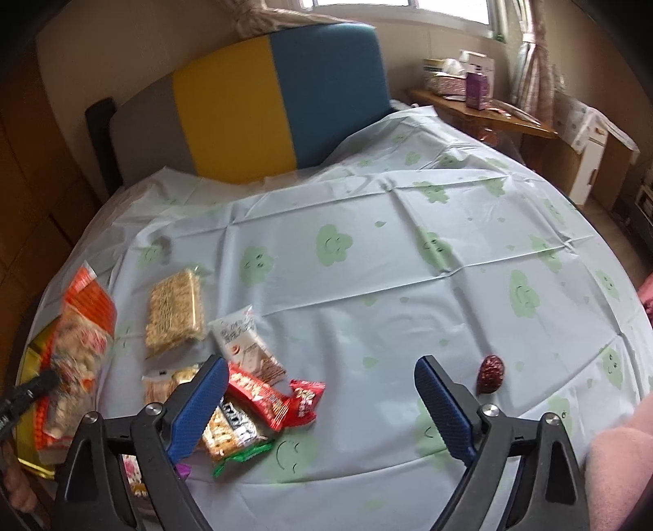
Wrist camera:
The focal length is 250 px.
Query: How much distance separates the camera from the dark red candy at (492,371)?
A) 242 mm
B) 363 mm
C) 161 mm
Result: C
Query: Which one is more in the foreground, pixel (504,127) or pixel (394,230)?
A) pixel (394,230)
B) pixel (504,127)
Result: A
Query: Find the depth of pixel (498,193).
A) 93 mm
B) 172 mm
C) 591 mm
D) 319 mm
Result: D
